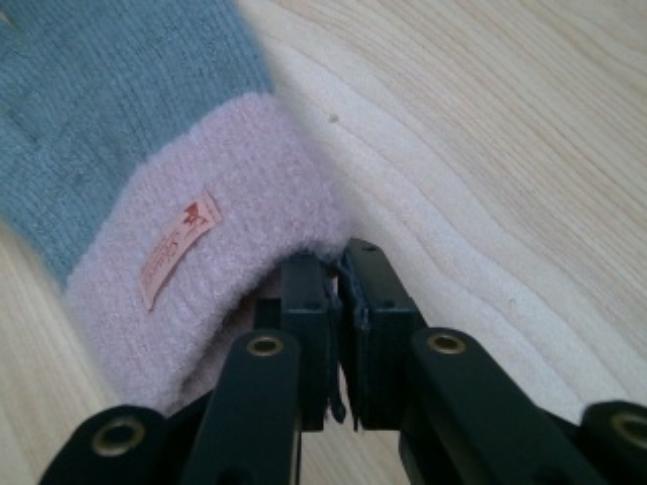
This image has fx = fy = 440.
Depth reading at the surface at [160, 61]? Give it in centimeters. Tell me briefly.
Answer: Roughly 16.2 cm.
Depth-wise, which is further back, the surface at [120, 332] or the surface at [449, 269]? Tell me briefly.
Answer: The surface at [449, 269], I'd say.
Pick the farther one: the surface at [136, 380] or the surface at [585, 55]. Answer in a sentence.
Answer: It's the surface at [585, 55].
